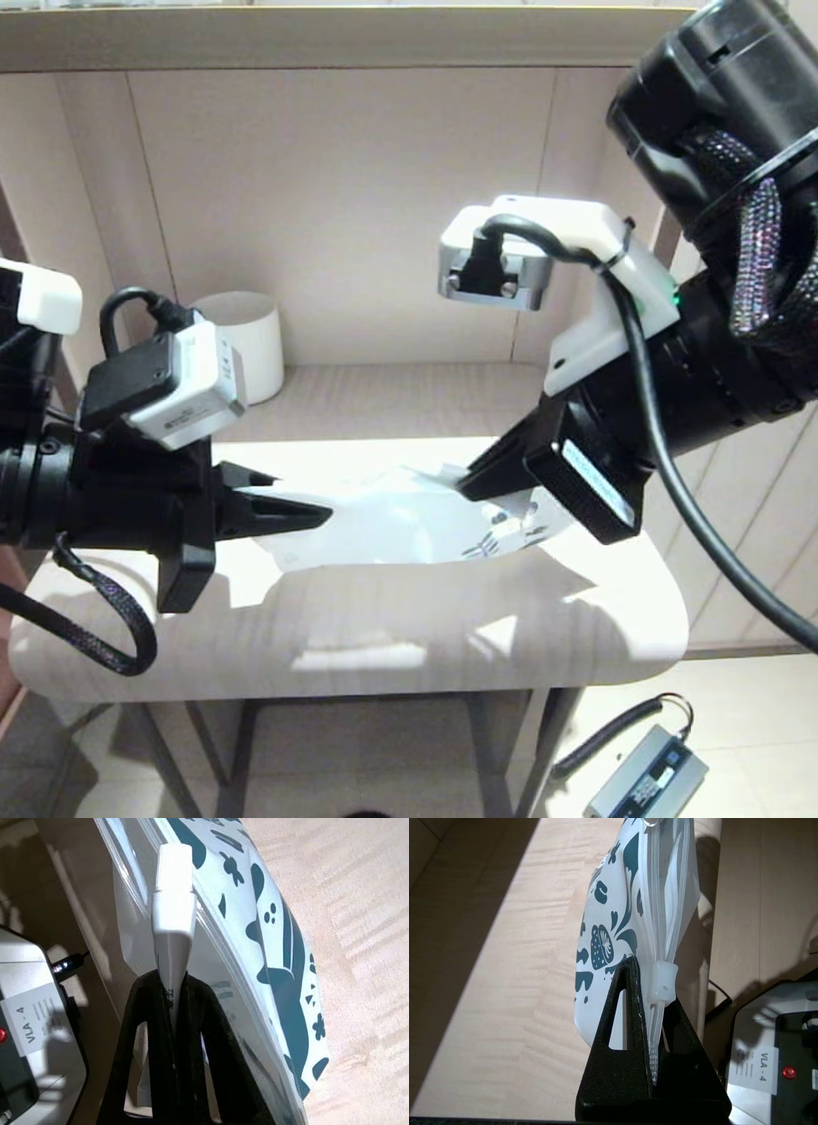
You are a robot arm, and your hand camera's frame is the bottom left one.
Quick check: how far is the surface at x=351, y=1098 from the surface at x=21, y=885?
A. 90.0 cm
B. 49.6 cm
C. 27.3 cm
A.
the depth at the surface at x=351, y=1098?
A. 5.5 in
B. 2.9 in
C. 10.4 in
C.
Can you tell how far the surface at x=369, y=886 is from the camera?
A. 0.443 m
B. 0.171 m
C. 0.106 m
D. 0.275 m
D.
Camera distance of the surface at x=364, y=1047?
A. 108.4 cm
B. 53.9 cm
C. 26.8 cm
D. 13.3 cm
C.
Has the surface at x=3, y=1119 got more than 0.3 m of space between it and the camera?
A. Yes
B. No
A.
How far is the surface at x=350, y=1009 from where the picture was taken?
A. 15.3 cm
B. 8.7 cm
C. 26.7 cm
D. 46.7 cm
C.
